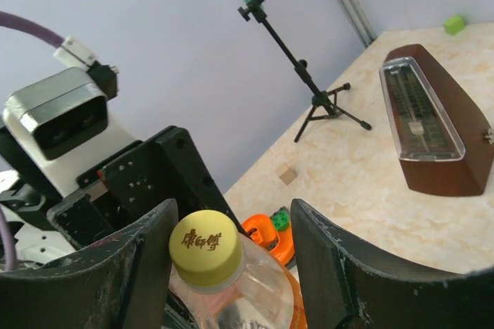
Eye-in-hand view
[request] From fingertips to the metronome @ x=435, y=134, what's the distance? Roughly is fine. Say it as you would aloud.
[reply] Thirty-two centimetres
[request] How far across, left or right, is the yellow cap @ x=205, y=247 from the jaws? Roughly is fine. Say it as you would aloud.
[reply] Left: one centimetre
